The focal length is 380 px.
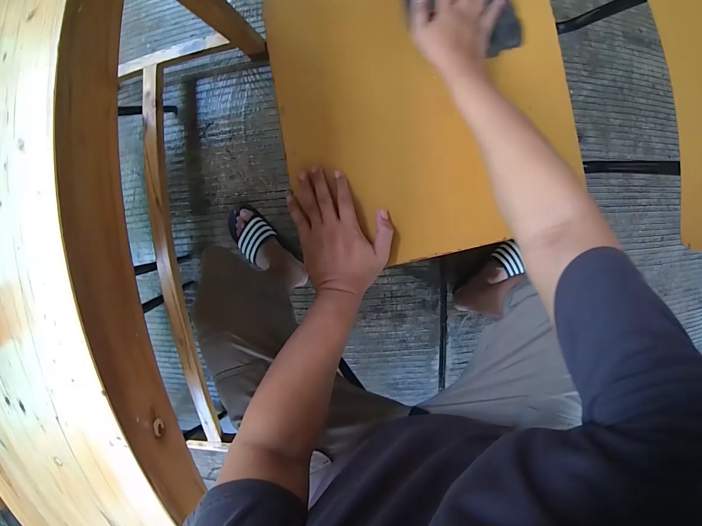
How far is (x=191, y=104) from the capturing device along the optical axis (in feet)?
2.94

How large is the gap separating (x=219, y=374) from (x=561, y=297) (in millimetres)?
420

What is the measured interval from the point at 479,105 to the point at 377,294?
0.67 m

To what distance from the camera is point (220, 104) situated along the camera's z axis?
35.08 inches

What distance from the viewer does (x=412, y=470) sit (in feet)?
0.96

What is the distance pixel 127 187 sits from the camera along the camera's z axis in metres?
0.94

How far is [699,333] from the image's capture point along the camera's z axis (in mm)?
908

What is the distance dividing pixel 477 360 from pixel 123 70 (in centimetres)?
105.3

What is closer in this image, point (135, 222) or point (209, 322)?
point (209, 322)

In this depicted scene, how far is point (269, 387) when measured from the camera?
1.145ft

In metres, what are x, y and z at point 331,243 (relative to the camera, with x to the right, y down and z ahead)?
(-0.025, -0.025, 0.482)

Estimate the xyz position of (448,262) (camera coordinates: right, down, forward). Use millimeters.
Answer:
(253, -1, 954)

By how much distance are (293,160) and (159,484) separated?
1.451 ft

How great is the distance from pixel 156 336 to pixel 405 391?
0.79 m

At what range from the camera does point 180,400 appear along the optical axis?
1251 millimetres

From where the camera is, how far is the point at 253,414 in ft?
1.07

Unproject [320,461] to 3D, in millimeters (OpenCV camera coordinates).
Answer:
(-46, 268, 453)

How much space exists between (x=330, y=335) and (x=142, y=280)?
844 mm

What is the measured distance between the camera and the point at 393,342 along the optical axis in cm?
102.1
